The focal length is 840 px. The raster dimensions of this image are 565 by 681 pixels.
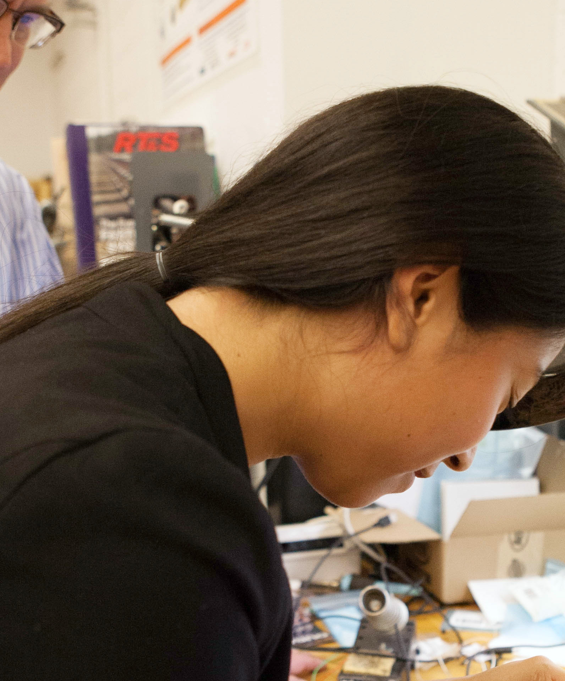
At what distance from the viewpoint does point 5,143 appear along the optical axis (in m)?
5.65

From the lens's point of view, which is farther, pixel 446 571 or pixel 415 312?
pixel 446 571

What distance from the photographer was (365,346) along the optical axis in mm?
678

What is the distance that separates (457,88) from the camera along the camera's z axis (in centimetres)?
68

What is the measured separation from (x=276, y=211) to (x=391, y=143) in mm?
105

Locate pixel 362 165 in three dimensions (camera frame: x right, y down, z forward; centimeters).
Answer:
(6, -14, 65)

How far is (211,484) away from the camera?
0.51 metres

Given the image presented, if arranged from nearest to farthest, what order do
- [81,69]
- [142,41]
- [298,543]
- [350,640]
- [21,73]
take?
[350,640], [298,543], [142,41], [81,69], [21,73]

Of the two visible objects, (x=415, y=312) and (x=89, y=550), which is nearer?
(x=89, y=550)

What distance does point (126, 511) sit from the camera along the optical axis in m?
0.48

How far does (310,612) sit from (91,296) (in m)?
0.91

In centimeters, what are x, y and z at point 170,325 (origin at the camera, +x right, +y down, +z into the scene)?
(-8, -1, 65)

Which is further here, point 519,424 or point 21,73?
point 21,73

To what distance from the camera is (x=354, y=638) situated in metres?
1.33

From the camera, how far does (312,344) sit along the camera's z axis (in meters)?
0.68

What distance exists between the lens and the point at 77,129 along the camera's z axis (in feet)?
7.18

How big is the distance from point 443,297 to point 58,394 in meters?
0.31

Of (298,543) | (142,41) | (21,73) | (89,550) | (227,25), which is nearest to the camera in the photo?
(89,550)

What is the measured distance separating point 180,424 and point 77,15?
164 inches

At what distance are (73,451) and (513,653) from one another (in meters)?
0.96

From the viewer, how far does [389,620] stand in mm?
1272

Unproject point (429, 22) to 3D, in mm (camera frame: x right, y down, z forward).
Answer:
(309, -660, 1755)

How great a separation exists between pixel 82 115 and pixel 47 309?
164 inches
